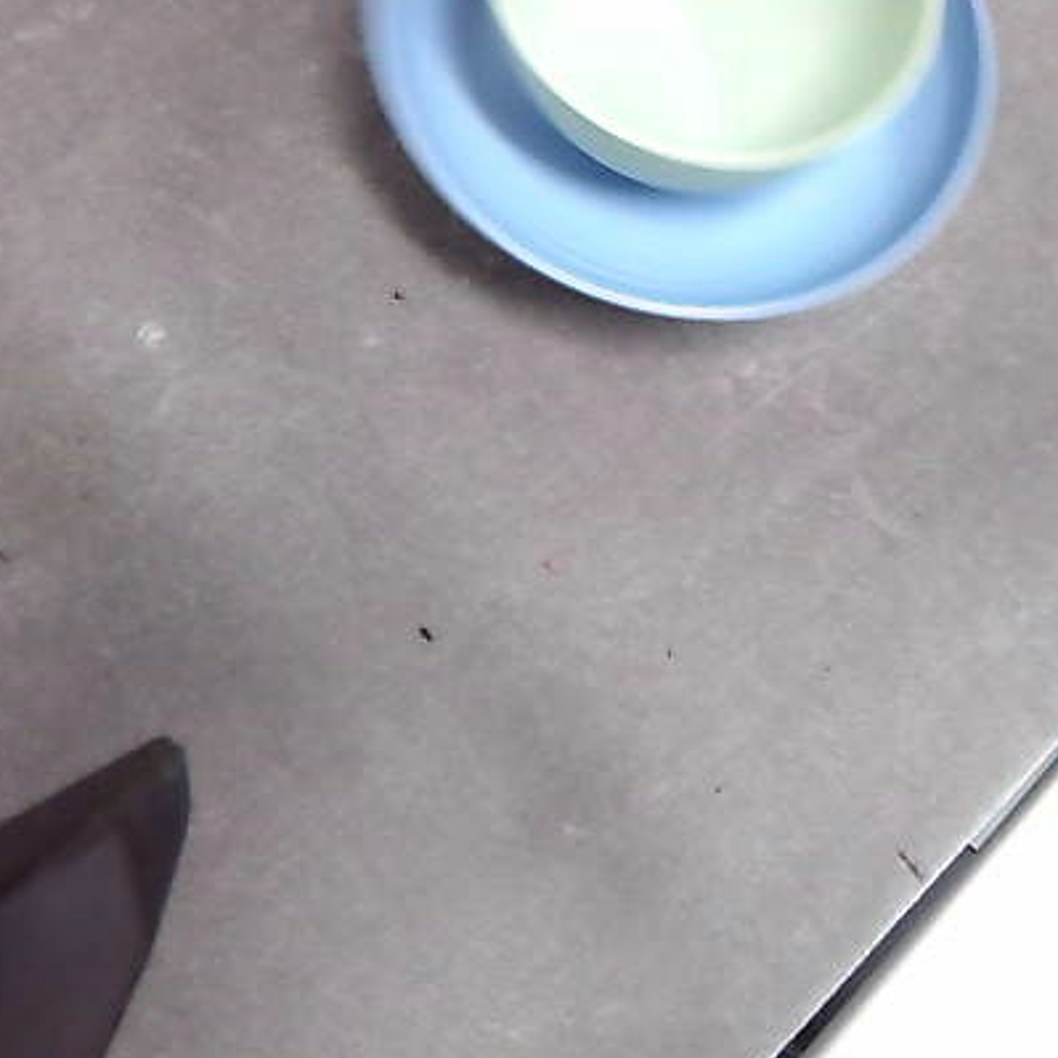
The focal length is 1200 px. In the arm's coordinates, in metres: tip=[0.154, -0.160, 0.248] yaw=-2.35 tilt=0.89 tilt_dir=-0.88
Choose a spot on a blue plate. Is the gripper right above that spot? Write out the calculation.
Blue plate: at (619, 237)
Spot straight below the gripper: (539, 1021)
Error right in the picture ≈ 0.017 m
Error up in the picture ≈ 0.256 m
Picture right, in the arm's axes = (cos(yaw), sin(yaw)) = (cos(-2.35), sin(-2.35)) = (-0.703, -0.711)
Picture up, in the arm's axes = (-sin(yaw), cos(yaw)) = (0.711, -0.703)
Move = error right × picture right + error up × picture up = 0.017 × (-0.703, -0.711) + 0.256 × (0.711, -0.703) = (0.170, -0.192) m
Target = tip + move = (0.154, -0.160) + (0.170, -0.192) = (0.324, -0.352) m
Distance to move = √(0.170² + (-0.192)²) = 0.256 m
Lined up (within 0.02 m)? 0.256 ≥ 0.02, so no
